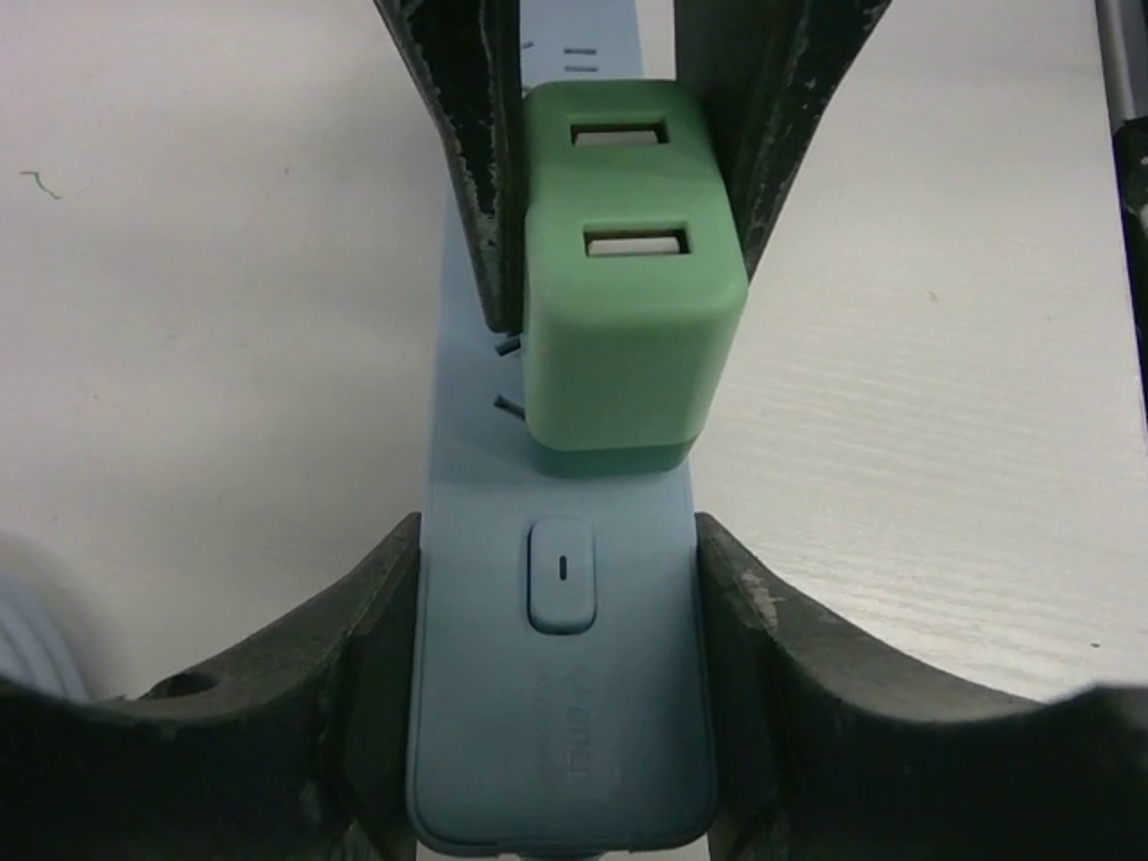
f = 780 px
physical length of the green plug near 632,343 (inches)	1.9
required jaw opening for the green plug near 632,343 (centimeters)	2.5
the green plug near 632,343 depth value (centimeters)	9.1
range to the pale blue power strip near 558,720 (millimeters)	107
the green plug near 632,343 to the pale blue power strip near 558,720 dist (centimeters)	5.3
